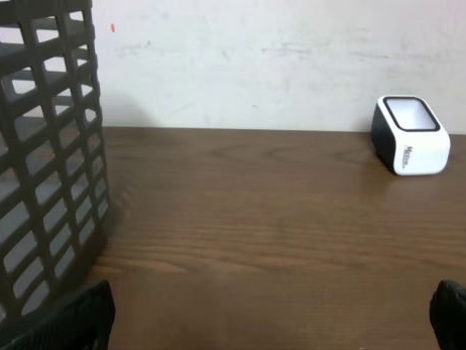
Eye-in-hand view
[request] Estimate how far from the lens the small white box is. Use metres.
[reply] 0.461 meters
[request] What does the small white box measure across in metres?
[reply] 0.114 meters
